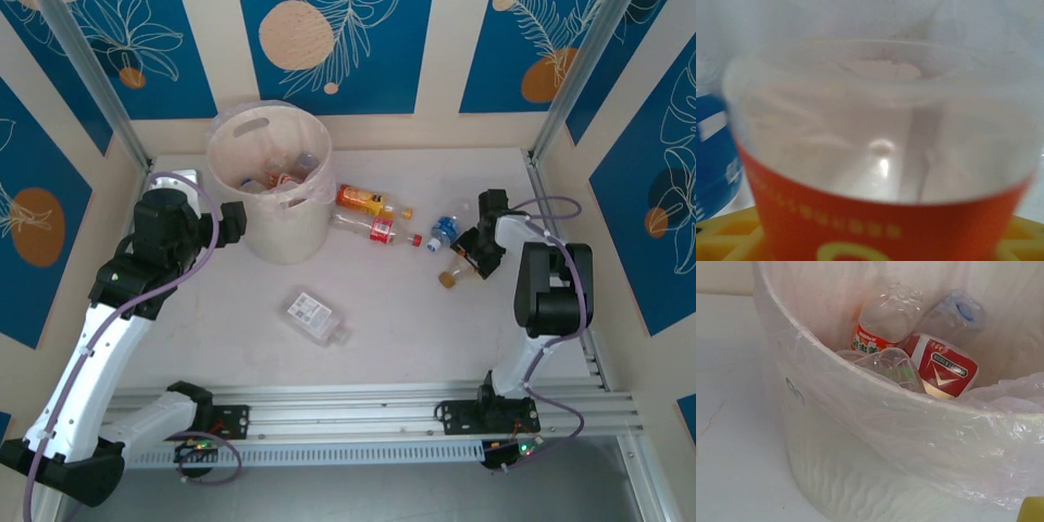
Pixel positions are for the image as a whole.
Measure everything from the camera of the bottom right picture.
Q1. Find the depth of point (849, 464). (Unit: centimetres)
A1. 25.6cm.

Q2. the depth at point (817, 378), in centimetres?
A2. 18.1cm.

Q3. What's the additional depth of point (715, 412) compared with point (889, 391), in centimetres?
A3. 30.3cm.

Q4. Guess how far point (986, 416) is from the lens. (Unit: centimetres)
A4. 16.4cm.

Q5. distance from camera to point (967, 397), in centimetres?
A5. 18.8cm.

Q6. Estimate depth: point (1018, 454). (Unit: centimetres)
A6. 17.6cm.

